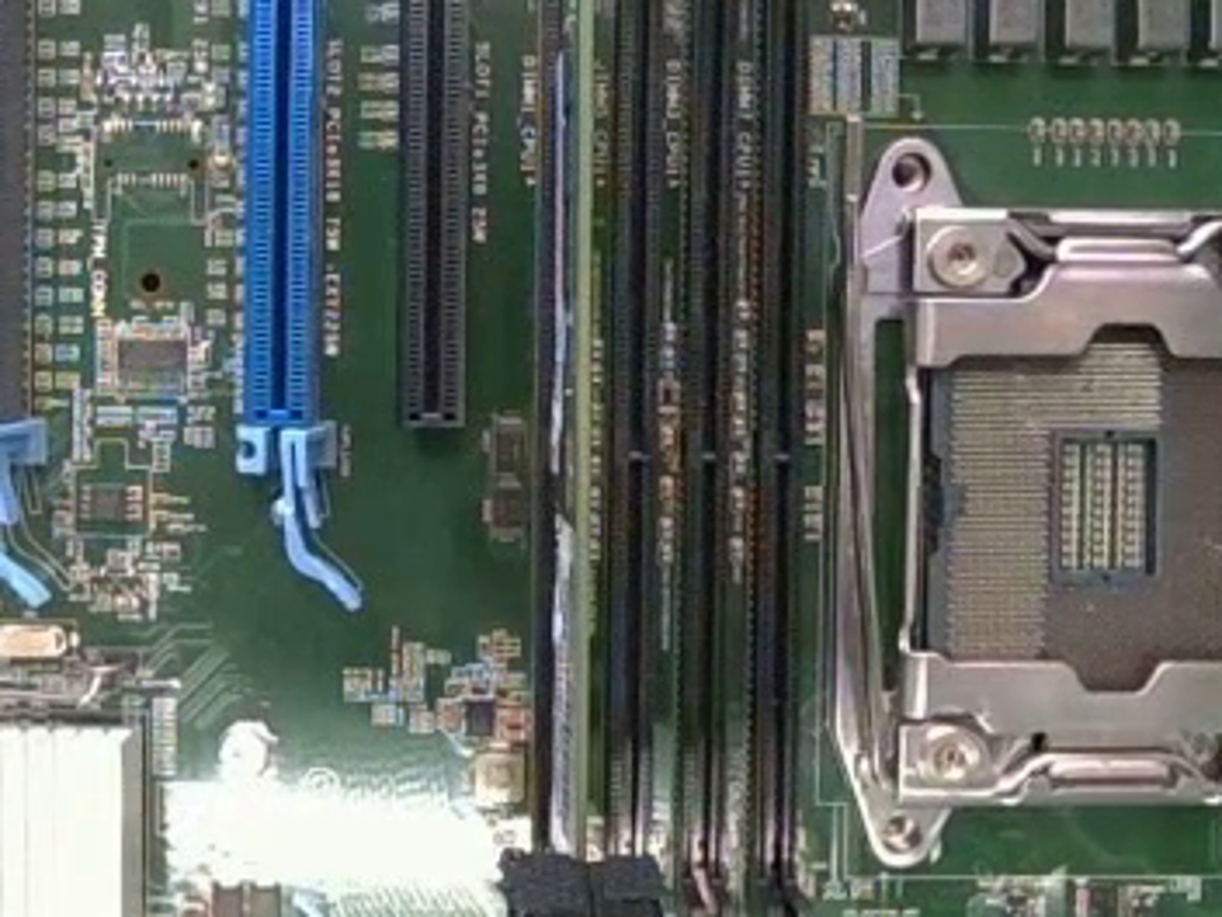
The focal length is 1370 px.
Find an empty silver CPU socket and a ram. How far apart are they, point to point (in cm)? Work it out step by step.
Empty silver CPU socket: pixel (1112, 498), depth ≈ 19.3 cm
Ram: pixel (584, 411), depth ≈ 18.3 cm
Difference across the image ≈ 7.6 cm
Depth difference = 19.3 − 18.3 = 1.0 cm
Straight-line distance = √(difference across the image² + depth difference²) = √(7.6² + 1.0²) = 7.7 cm
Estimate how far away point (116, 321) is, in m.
0.192
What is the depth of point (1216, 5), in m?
0.190
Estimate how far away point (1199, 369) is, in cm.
19.2
